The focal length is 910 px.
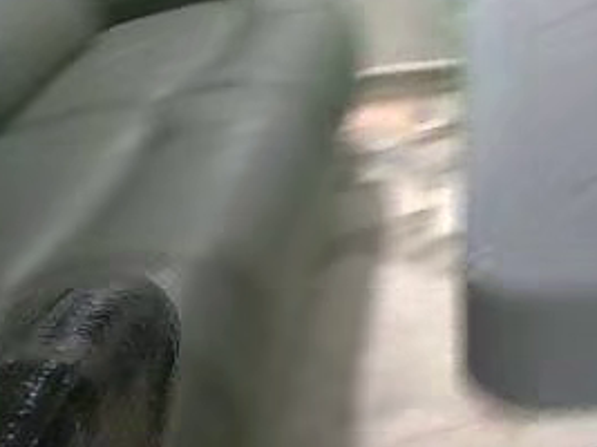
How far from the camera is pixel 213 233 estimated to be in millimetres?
921

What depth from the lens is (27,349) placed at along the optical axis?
8.2cm

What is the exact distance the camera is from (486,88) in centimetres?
38.1

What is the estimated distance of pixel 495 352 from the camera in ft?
0.822

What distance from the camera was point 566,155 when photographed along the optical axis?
0.313 meters

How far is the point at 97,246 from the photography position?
3.139 feet

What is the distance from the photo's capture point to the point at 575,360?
246 mm

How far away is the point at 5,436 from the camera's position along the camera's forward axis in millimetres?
69

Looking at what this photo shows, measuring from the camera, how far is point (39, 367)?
7.7cm
